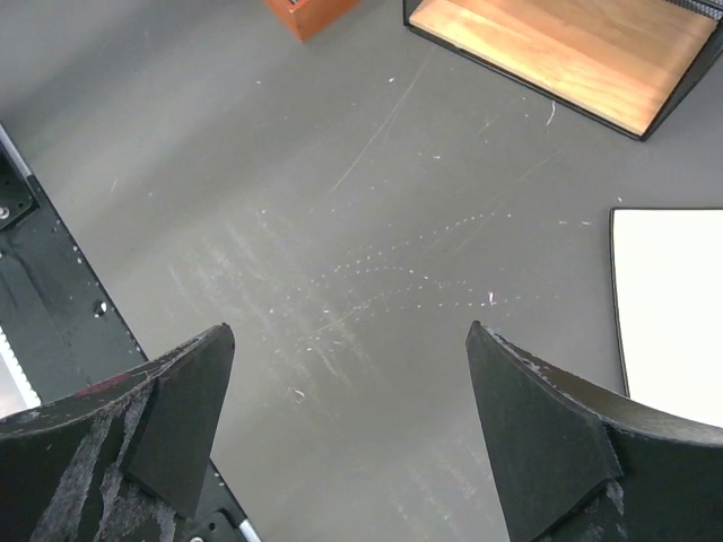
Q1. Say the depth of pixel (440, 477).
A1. 399 millimeters

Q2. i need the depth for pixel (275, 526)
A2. 406 millimeters

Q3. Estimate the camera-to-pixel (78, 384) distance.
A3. 460 millimeters

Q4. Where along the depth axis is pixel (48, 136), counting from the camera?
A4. 554 millimeters

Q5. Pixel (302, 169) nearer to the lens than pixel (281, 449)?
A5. no

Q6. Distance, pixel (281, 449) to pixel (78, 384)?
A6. 230 millimeters

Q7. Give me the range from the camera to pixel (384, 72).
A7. 510 millimeters

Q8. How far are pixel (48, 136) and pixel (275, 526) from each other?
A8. 539 millimeters

